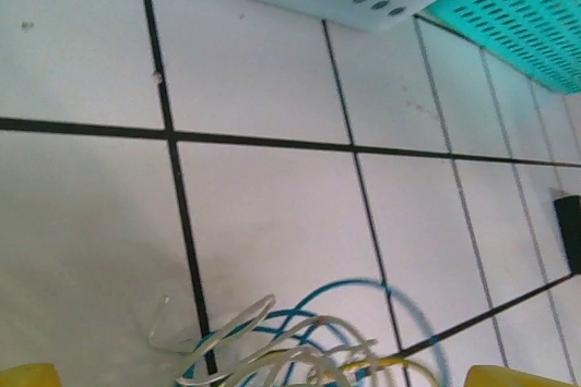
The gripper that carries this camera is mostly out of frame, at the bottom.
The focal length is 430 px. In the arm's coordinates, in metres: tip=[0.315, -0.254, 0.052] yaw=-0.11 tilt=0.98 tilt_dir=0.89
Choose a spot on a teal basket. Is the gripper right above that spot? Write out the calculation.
Teal basket: at (536, 14)
Going straight down, the gripper lands at: (164, 381)
Error right in the picture ≈ 0.227 m
Error up in the picture ≈ 0.228 m
Picture right, in the arm's axes = (cos(yaw), sin(yaw)) = (cos(-0.11), sin(-0.11)) = (0.994, -0.110)
Picture up, in the arm's axes = (-sin(yaw), cos(yaw)) = (0.110, 0.994)
Move = error right × picture right + error up × picture up = 0.227 × (0.994, -0.110) + 0.228 × (0.110, 0.994) = (0.251, 0.202) m
New position = tip + move = (0.315, -0.254) + (0.251, 0.202) = (0.566, -0.052) m
Distance to move = √(0.251² + 0.202²) = 0.322 m
Lined up (within 0.02 m)? 0.322 ≥ 0.02, so no
